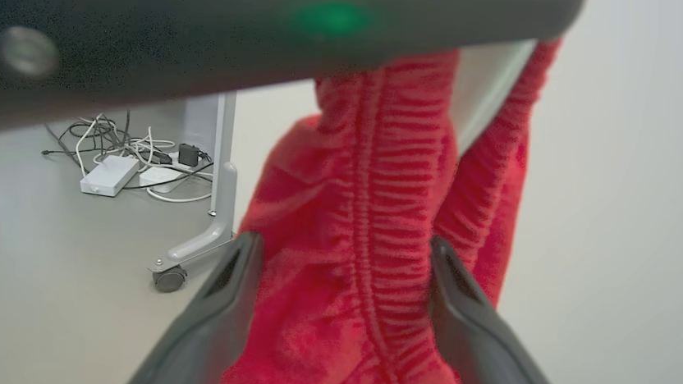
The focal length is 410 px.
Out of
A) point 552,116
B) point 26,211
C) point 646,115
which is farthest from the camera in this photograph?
point 26,211

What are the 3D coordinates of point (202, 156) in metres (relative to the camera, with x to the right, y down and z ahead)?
(-0.464, -0.118, 1.359)

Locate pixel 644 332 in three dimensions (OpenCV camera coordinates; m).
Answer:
(0.418, 0.193, 0.520)

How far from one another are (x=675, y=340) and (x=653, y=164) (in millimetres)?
245

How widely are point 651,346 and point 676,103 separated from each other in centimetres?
32.6

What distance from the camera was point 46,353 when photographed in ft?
2.10

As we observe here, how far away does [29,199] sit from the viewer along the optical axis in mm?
1018

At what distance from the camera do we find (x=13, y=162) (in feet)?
3.81

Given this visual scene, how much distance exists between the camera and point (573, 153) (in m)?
0.52

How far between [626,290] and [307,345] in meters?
0.58

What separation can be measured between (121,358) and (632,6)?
2.909 feet

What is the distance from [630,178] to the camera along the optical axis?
0.49 m

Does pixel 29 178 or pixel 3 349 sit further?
pixel 29 178

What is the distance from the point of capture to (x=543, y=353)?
0.60 m

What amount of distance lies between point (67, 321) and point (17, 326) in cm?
7.7

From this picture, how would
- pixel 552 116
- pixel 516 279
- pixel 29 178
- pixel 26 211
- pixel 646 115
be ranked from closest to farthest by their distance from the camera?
pixel 646 115, pixel 552 116, pixel 516 279, pixel 26 211, pixel 29 178

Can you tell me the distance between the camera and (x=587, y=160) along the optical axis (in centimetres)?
51.4

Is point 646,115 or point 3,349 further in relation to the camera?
point 3,349

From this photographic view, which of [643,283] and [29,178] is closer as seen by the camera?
[643,283]

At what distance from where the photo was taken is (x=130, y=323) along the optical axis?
73.2cm

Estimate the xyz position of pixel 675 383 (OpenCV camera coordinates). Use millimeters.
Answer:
(465, 265, 513)

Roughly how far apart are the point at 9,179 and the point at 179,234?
0.52 m

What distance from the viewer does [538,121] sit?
53.4cm
